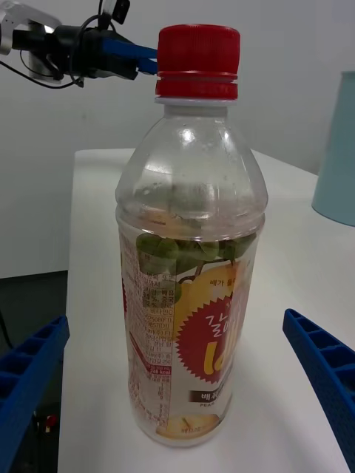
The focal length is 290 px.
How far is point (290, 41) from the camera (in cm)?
141.5
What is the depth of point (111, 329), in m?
0.253
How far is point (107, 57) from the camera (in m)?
0.518
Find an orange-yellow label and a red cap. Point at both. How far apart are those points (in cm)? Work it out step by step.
Orange-yellow label: pixel (196, 332), depth ≈ 13.0 cm
Red cap: pixel (199, 59), depth ≈ 9.7 cm
Difference in the image plane ≈ 10.3 cm
Depth difference = 13.0 - 9.7 = 3.3 cm
Distance = √(difference in the image plane² + depth difference²) = √(10.3² + 3.3²) = 10.8 cm
